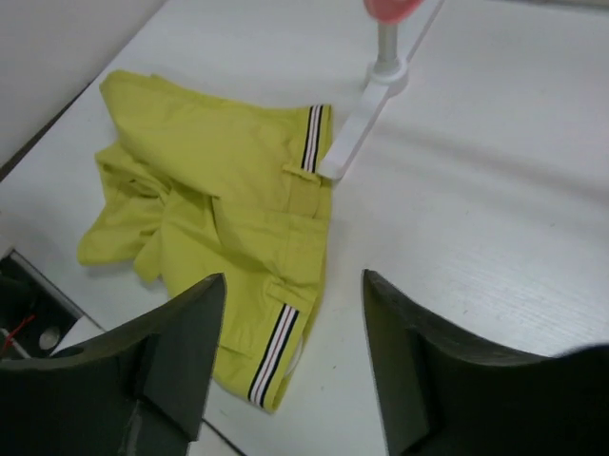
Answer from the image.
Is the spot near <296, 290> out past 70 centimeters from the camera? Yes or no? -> no
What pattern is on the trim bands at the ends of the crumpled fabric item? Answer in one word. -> Stripes
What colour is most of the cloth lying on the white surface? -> Yellow-green
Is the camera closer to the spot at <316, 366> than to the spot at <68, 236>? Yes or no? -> yes
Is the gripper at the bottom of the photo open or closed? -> Open
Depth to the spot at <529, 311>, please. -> 37.0 centimeters
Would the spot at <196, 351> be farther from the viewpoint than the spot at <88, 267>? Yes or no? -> no
